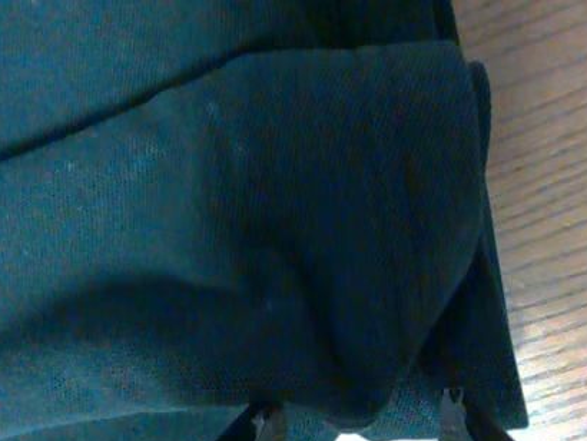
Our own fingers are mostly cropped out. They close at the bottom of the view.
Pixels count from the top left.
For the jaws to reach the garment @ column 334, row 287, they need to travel 5mm to the left, 24mm up and 14mm forward.
